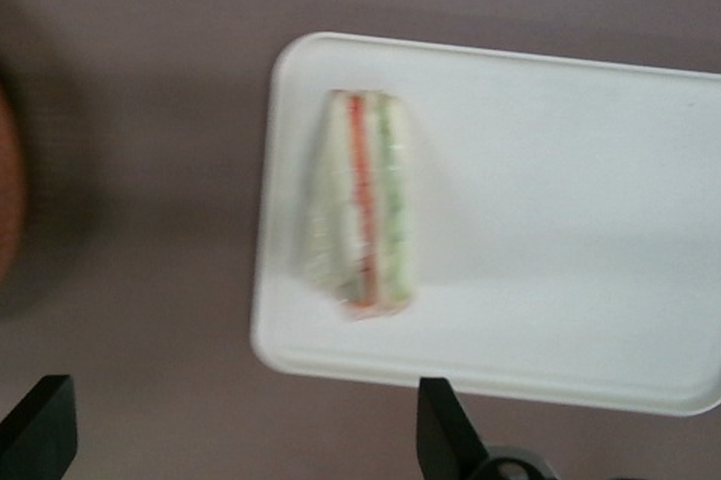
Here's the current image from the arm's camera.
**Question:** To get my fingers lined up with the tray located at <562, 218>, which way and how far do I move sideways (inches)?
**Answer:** 8.2 inches to the right

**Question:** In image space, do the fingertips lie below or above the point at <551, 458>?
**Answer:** above

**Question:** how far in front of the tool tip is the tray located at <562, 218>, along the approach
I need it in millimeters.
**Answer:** 259 millimeters

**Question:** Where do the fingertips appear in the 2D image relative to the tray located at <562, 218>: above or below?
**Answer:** below

